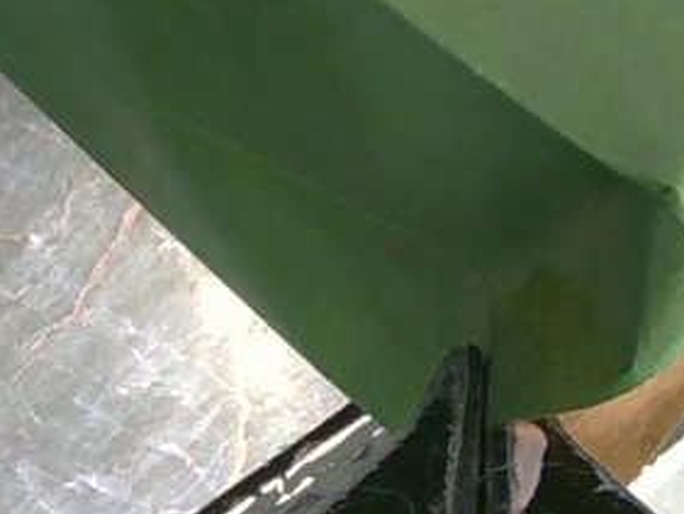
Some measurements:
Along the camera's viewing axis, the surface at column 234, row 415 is 370 millimeters out.
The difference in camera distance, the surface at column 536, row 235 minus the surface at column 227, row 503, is -271 millimeters.
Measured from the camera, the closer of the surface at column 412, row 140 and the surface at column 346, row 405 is the surface at column 412, row 140.
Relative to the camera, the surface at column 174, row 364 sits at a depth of 355 millimeters.
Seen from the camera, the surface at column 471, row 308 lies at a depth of 124 millimeters.
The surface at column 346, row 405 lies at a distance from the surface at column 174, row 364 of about 70 millimeters.
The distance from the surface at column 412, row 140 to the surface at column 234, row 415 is 273 millimeters.
